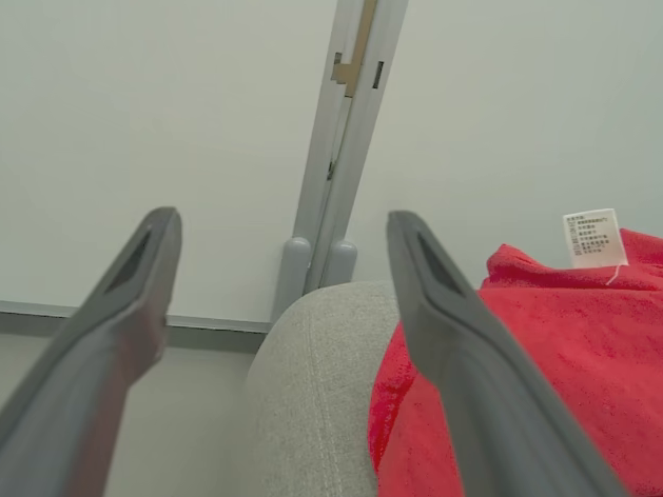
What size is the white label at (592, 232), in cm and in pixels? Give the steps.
Physical size ≈ 2.9 cm
Edges: (589, 211), (599, 266)
Size in pixels = sqrt((599 - 589)^2 + (266 - 211)^2) = 56 px
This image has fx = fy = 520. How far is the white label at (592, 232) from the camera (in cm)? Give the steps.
Distance = focal length * physical size / size in pixels = 520 * 2.9 / 56 = 26.9 cm
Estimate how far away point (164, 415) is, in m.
0.711
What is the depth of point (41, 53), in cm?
61.8
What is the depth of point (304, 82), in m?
0.654
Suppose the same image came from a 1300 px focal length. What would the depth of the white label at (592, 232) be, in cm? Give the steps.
Distance = focal length * physical size / size in pixels = 1300 * 2.9 / 56 = 67.3 cm
